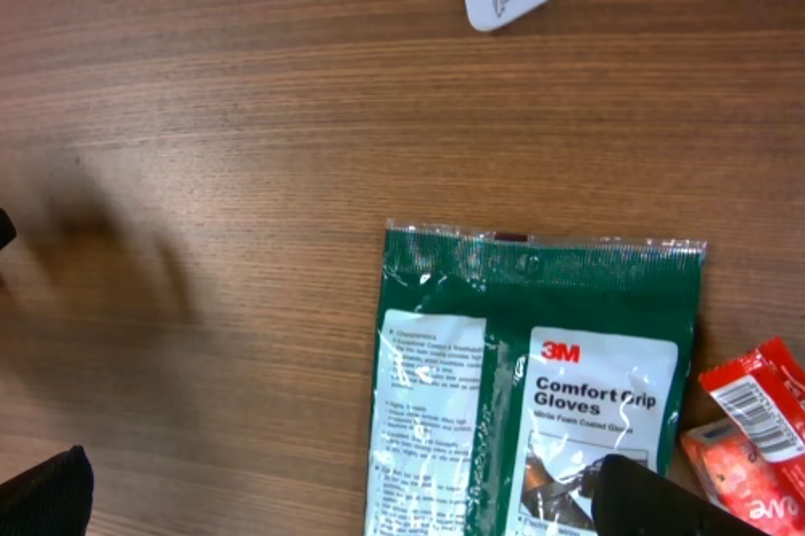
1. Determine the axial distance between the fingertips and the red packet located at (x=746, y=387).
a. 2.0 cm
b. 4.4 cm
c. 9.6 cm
c. 9.6 cm
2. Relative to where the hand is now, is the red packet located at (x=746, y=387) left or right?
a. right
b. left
a. right
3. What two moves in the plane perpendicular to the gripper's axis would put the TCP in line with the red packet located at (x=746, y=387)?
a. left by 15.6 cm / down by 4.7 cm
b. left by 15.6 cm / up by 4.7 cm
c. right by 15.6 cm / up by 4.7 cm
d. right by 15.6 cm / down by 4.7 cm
d. right by 15.6 cm / down by 4.7 cm
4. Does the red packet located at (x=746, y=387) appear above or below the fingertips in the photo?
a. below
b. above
b. above
